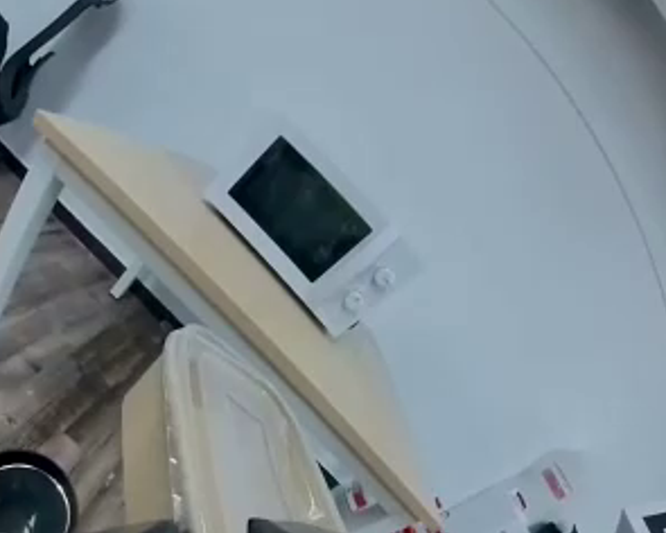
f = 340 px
What is the depth value of the spot at (249, 215), in cm?
In camera coordinates, the spot at (249, 215) has a depth of 61.8 centimetres.

How far into the scene is the spot at (111, 303), counting from the camera, in cm?
The depth at the spot at (111, 303) is 95.6 centimetres.

Which object has the greater depth, the spot at (107, 486) or the spot at (118, 84)?
Of the spot at (107, 486) and the spot at (118, 84), the one with the larger depth is the spot at (118, 84).

Work out how far the spot at (470, 165) is from the camera's viewpoint. Give it in cm.
The depth at the spot at (470, 165) is 105.1 centimetres.

how far away is the spot at (436, 432) from the camera in this shot
Give it in cm.
Relative to the camera, the spot at (436, 432) sits at a depth of 108.5 centimetres.

The spot at (147, 330): less than 50 centimetres from camera?
no

